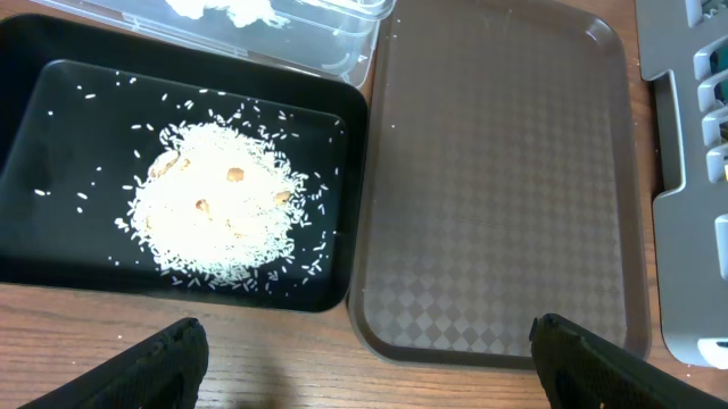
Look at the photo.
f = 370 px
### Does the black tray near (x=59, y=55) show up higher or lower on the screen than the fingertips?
higher

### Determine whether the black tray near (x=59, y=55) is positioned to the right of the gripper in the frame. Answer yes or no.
no

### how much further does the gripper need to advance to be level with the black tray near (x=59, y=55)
242 millimetres

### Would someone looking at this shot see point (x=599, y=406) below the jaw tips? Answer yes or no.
yes

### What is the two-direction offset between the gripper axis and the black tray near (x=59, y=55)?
left: 244 millimetres / up: 52 millimetres

